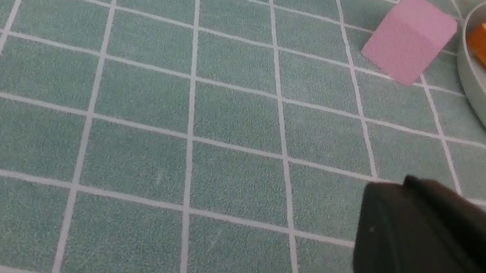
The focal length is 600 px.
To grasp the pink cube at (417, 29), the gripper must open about 3cm.
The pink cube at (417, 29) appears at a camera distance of 32cm.
